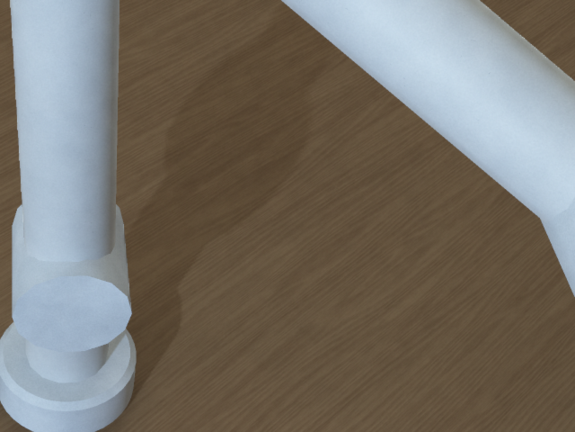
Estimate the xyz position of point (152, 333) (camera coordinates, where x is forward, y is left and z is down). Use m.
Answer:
(0.803, 0.093, 0.080)

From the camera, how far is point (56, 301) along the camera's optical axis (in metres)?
0.650

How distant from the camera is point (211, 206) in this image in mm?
902

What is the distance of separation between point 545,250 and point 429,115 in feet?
1.586

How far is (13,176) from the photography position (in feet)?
2.926

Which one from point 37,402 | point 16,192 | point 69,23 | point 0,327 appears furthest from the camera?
point 16,192

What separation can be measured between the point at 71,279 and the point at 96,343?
0.189ft

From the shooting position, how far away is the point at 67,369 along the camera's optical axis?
71.1cm

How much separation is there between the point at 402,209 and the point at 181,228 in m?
0.180

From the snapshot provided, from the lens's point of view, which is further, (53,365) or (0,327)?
(0,327)

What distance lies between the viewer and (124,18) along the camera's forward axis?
3.477 feet

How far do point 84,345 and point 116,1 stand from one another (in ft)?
0.726

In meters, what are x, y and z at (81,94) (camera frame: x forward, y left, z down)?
(0.567, 0.100, -0.058)

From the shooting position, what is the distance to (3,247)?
0.839m

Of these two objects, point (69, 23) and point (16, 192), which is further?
point (16, 192)

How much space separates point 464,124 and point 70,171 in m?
0.228

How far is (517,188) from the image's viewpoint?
0.471 m

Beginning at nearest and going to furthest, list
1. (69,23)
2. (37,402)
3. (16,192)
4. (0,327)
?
(69,23) < (37,402) < (0,327) < (16,192)

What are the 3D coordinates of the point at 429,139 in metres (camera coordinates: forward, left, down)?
(1.002, -0.122, -0.065)

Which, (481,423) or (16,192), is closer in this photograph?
(481,423)

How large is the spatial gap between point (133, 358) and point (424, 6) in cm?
37.1

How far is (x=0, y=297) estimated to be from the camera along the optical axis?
2.643 feet

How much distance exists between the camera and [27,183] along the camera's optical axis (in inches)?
24.28
